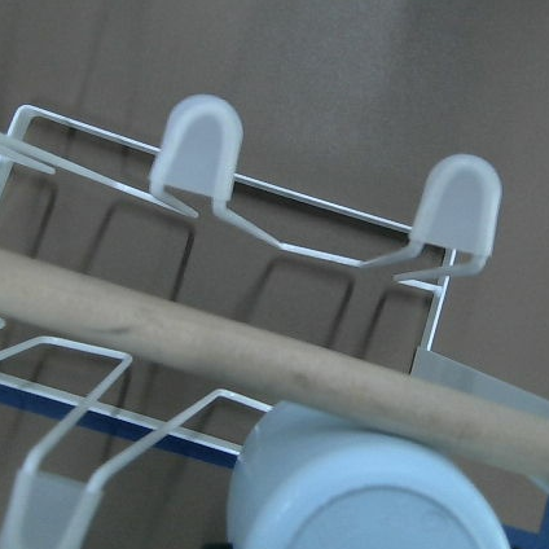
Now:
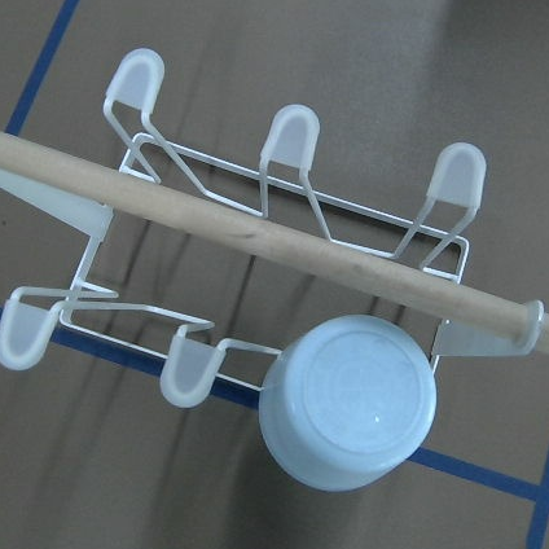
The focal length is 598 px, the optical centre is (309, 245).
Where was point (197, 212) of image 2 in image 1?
[32, 292]
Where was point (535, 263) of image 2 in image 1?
[537, 264]
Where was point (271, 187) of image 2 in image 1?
hidden
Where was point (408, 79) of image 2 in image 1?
[378, 26]
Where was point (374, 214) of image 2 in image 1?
[336, 209]
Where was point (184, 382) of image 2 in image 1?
[34, 548]
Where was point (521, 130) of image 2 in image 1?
[521, 93]
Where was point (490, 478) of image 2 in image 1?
hidden
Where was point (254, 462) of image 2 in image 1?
[191, 524]
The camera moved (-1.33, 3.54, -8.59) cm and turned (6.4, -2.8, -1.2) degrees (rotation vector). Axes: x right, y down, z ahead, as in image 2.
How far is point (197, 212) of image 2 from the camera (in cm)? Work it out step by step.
In image 1: (32, 292)
Lens distortion: small
With the camera's turn undone = (32, 292) rotated by (-6.4, 2.8, 1.2) degrees = (61, 353)
Disparity in y = 353 - 212 = 141 px
Pixels from centre = 353 - 245 = 108 px
Depth = (focal length * move down - pixels from centre * move ahead) / disparity = (598 * 3.54 - 108 * (-8.59)) / 141 = (2116.92 - (-927.72)) / 141 = 3044.64 / 141 = 21.6 cm
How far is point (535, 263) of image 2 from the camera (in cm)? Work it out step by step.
In image 1: (537, 264)
Lens distortion: small
With the camera's turn undone = (537, 264) rotated by (-6.4, 2.8, 1.2) degrees = (573, 338)
Disparity in y = 338 - 263 = 75 px
Pixels from centre = 338 - 245 = 93 px
Depth = (focal length * move down - pixels from centre * move ahead) / disparity = (598 * 3.54 - 93 * (-8.59)) / 75 = (2116.92 - (-798.87)) / 75 = 2915.79 / 75 = 38.9 cm
